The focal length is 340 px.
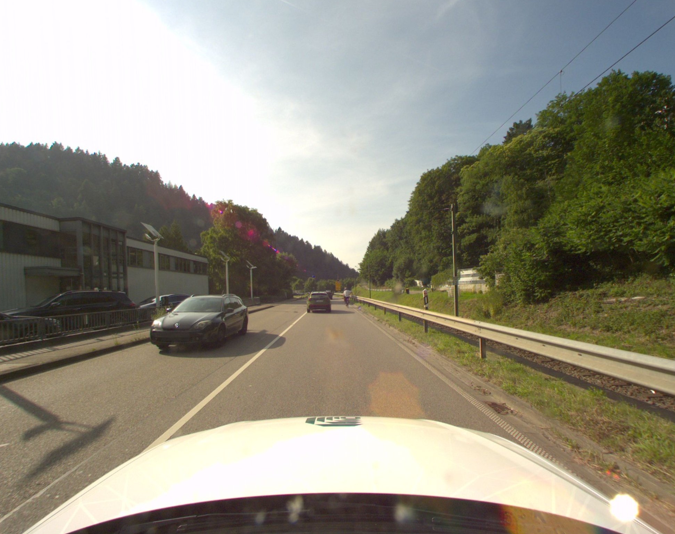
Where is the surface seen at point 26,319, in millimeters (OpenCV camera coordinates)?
(-8107, 1349, 8457)

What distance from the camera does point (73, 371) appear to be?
254 inches

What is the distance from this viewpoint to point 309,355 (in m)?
7.87

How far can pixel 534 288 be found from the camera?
19.8 metres

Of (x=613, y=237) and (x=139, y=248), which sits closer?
(x=613, y=237)

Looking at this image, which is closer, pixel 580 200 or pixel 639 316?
pixel 639 316

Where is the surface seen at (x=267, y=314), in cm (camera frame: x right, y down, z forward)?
(-477, 320, 2248)

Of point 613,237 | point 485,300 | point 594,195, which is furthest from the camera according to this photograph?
point 485,300

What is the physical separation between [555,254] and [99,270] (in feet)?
101

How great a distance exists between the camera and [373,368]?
648 cm

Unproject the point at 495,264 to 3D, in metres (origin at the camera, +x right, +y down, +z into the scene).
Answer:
(10.47, -0.08, 22.75)

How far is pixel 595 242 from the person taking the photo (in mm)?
15660

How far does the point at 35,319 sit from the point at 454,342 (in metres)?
11.1

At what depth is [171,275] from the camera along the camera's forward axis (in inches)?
1337

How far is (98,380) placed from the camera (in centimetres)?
561

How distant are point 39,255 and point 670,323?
95.3ft

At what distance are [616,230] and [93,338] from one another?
2079 centimetres

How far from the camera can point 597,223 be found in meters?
15.7

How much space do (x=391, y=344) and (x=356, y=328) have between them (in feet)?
14.5

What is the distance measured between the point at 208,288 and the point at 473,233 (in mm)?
50633

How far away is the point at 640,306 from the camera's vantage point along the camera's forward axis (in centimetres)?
1371

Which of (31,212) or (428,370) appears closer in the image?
(428,370)

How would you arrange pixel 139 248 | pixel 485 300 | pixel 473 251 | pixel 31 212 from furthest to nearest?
pixel 473 251
pixel 139 248
pixel 485 300
pixel 31 212
